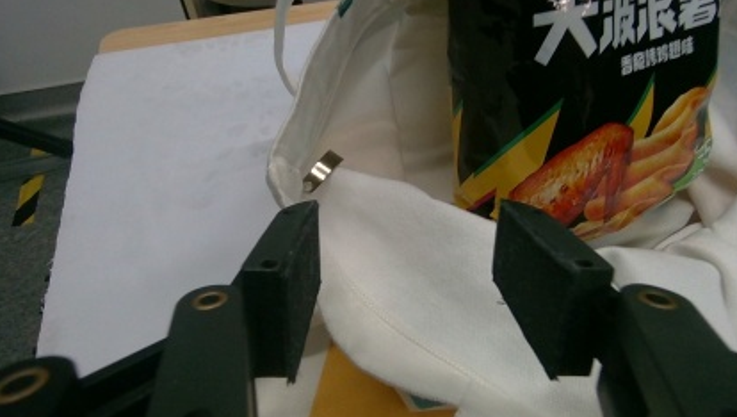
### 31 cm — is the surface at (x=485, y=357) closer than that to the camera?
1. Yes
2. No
1. Yes

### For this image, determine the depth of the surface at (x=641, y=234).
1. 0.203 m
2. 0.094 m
1. 0.203 m

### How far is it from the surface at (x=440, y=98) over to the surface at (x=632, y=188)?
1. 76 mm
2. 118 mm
2. 118 mm

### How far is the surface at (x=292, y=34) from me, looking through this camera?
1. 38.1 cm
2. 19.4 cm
1. 38.1 cm

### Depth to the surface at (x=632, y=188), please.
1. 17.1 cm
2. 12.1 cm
1. 17.1 cm

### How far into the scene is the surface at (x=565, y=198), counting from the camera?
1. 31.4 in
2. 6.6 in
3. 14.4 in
2. 6.6 in

